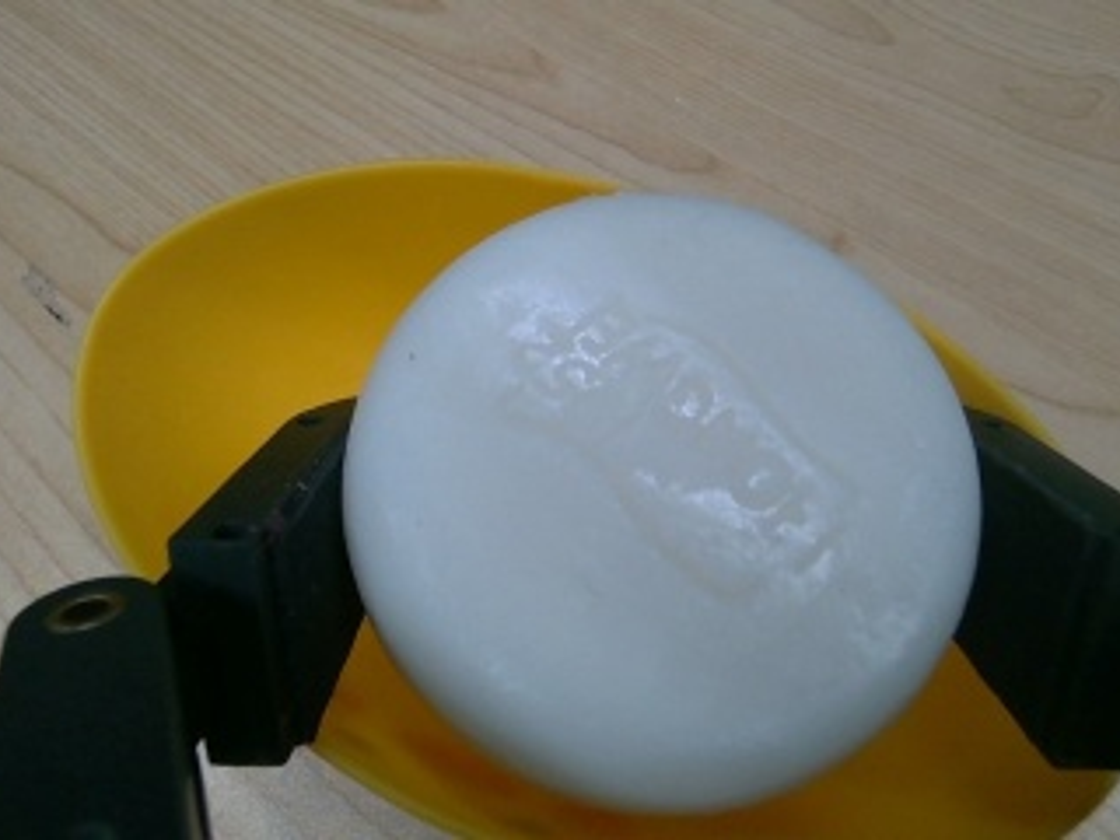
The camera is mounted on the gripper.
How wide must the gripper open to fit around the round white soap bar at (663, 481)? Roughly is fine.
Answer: 6 centimeters wide.
